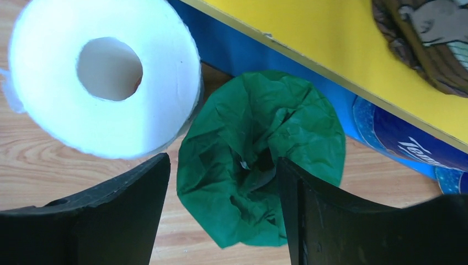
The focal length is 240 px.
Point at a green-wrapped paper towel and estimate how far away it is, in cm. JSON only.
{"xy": [265, 120], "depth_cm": 14.4}
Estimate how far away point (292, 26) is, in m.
0.124
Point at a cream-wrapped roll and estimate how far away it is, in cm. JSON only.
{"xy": [106, 86], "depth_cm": 15.1}
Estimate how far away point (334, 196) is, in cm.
8.2
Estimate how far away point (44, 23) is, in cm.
13.5
